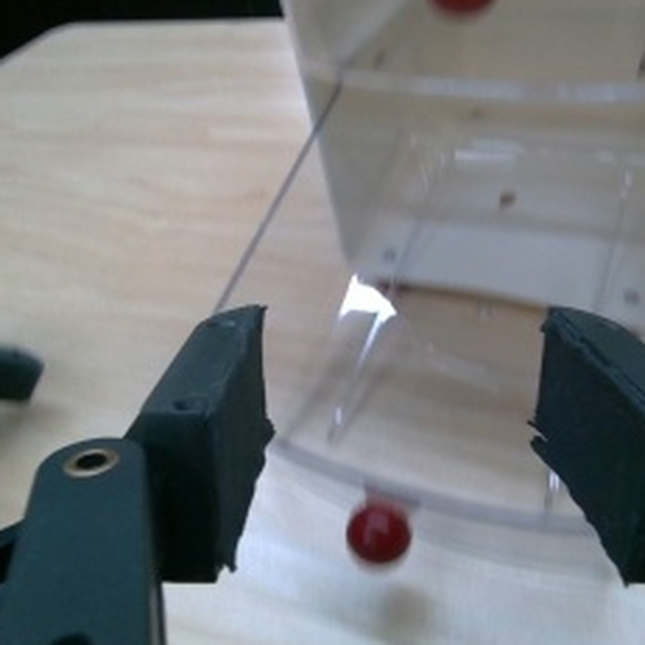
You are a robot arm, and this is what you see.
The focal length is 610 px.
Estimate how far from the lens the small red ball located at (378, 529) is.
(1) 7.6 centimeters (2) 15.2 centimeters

2

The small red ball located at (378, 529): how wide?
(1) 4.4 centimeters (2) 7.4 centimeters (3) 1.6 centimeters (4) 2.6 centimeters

3

